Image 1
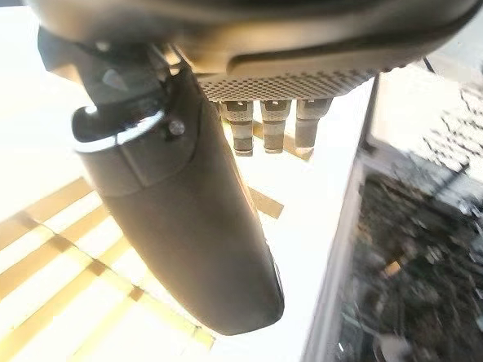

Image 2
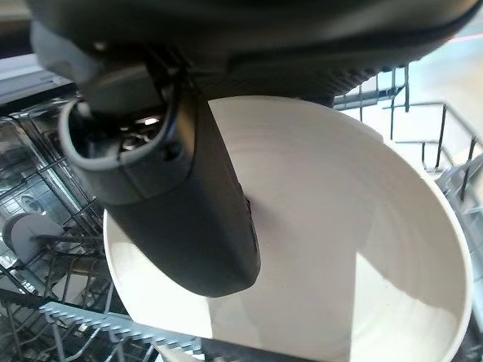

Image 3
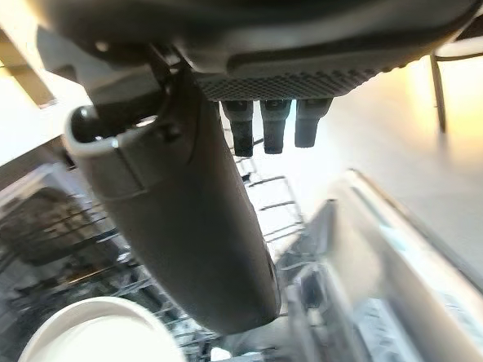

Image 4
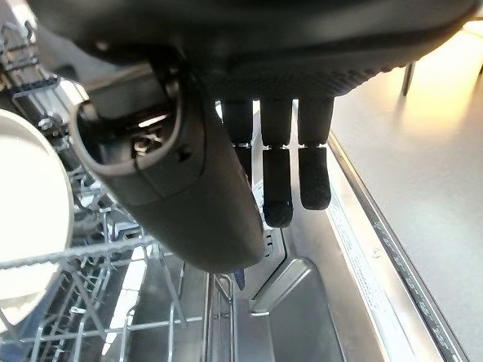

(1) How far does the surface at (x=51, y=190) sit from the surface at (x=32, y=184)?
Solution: Around 2.3 centimeters
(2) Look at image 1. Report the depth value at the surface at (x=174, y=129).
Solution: Around 5.6 centimeters
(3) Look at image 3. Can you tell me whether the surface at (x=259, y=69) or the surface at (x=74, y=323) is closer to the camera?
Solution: The surface at (x=259, y=69)
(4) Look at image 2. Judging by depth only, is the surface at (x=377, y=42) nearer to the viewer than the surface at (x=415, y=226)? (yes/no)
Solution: Yes
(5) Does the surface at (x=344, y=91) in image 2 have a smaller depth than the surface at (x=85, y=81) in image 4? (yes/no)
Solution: No
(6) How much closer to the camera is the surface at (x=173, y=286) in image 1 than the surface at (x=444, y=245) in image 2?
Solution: 2.5 centimeters
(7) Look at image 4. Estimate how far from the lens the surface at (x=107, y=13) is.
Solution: Around 4.1 centimeters
